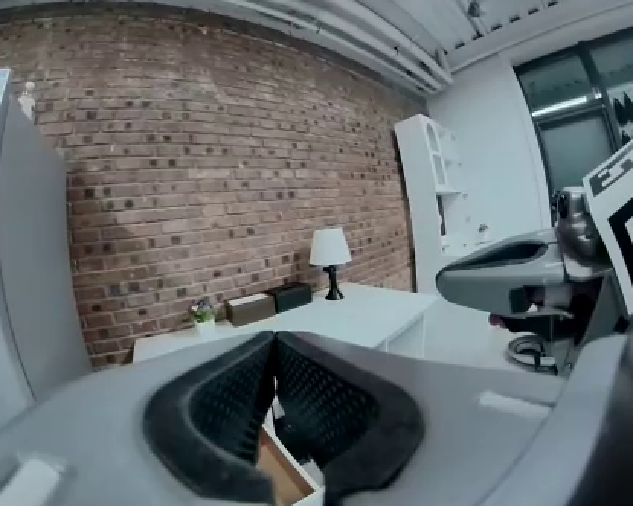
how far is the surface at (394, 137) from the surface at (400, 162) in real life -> 24 cm
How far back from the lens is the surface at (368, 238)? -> 174 cm
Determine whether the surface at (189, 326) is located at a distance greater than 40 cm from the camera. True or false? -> True
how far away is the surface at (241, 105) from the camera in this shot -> 107 cm
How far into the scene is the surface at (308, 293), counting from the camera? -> 121 cm
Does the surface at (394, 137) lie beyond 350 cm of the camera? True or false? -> False
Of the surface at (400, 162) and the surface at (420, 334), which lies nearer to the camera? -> The surface at (420, 334)
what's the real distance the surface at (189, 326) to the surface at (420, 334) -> 109 cm
